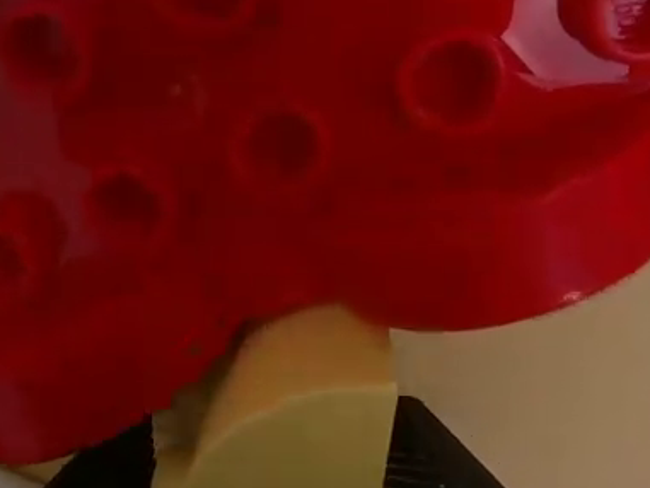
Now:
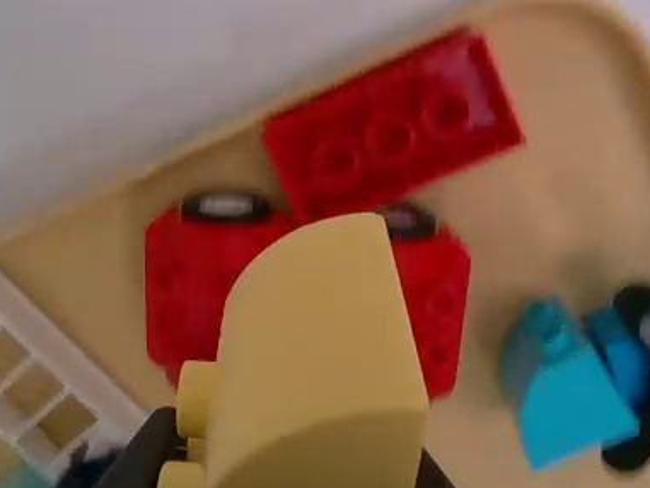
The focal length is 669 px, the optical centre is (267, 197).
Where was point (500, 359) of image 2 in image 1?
out of view
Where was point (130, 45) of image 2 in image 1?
out of view
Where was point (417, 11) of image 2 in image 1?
out of view
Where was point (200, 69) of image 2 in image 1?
out of view
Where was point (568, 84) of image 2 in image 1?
out of view
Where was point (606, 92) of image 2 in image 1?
out of view
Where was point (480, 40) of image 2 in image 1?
out of view
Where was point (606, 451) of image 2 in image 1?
out of view
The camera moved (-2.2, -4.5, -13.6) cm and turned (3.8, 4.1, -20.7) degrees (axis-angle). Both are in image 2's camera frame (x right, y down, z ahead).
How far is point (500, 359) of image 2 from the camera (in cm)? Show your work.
Match in image 1: out of view, so can't triangulate
Depth by eye ≈ 21.6 cm
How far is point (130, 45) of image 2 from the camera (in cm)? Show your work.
Match in image 1: out of view, so can't triangulate
Depth by eye ≈ 21.1 cm
